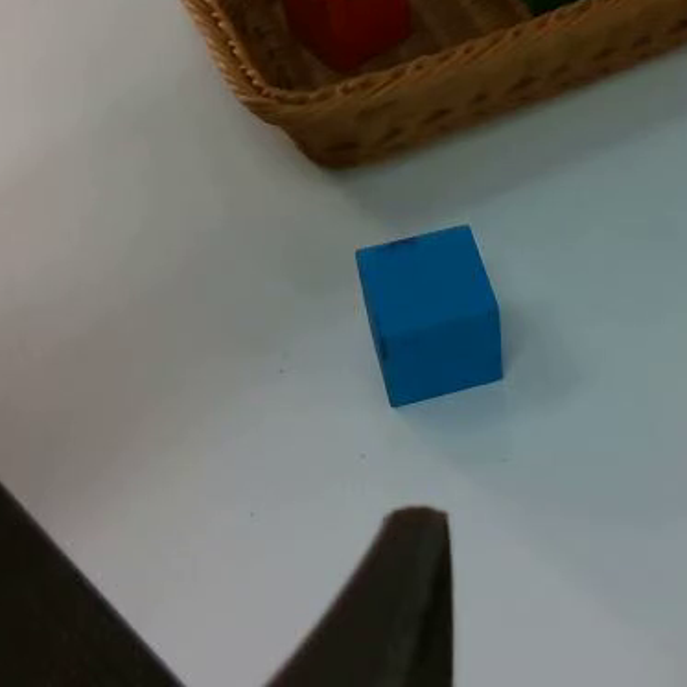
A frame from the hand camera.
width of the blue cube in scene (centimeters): 5.1
